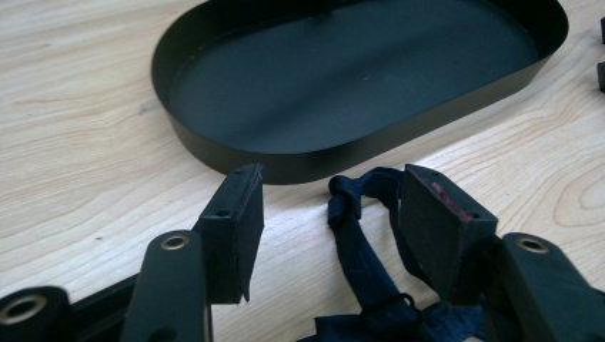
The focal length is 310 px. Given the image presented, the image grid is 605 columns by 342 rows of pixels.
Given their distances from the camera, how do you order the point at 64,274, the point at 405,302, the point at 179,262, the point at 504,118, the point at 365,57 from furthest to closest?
1. the point at 365,57
2. the point at 504,118
3. the point at 64,274
4. the point at 405,302
5. the point at 179,262

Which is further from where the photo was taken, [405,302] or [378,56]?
[378,56]

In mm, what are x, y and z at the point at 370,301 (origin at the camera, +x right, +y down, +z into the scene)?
(24, 46, 109)

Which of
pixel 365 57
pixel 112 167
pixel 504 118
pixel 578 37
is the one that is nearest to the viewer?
pixel 112 167

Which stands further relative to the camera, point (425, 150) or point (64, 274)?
point (425, 150)

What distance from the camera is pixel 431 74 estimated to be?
0.224m

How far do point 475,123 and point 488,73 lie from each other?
5.3 centimetres

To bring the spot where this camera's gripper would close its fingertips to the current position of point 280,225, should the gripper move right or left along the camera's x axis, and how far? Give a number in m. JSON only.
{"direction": "left", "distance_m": 0.021}

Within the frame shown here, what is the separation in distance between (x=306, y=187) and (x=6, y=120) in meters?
0.192

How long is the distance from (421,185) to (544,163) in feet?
0.496

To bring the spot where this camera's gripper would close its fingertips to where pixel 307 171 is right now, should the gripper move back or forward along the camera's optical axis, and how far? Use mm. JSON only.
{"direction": "forward", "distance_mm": 51}

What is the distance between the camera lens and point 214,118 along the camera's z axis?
0.642 ft

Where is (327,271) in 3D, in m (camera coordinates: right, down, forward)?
(0.012, 0.048, 0.149)

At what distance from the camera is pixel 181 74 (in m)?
0.215

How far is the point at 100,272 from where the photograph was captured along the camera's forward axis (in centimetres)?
14.5

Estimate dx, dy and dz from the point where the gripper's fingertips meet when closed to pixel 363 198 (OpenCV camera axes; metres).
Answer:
(0.023, 0.008, 0.056)

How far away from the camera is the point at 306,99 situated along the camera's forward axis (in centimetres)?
20.7

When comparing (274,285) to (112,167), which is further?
(112,167)

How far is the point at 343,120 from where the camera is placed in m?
0.198

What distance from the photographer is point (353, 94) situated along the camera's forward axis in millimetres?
210

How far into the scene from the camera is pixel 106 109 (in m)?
0.200

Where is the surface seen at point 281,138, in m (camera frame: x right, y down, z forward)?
(-0.013, -0.020, 0.189)

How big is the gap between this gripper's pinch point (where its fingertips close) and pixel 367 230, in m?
0.057

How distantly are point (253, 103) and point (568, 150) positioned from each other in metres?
0.202

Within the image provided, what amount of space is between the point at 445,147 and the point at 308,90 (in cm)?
9.6

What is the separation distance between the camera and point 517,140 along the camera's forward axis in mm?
196

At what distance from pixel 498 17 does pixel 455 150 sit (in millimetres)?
159
